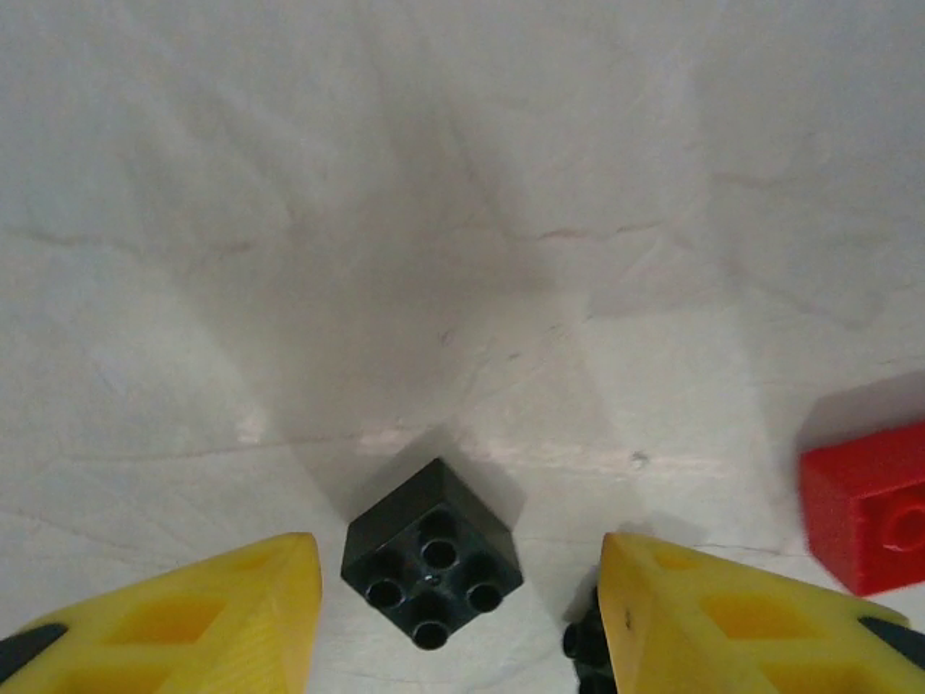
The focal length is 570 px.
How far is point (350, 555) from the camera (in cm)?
13.2
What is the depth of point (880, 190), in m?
0.129
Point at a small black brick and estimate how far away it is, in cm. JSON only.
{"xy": [428, 555], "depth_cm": 12.7}
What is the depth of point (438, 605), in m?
0.134
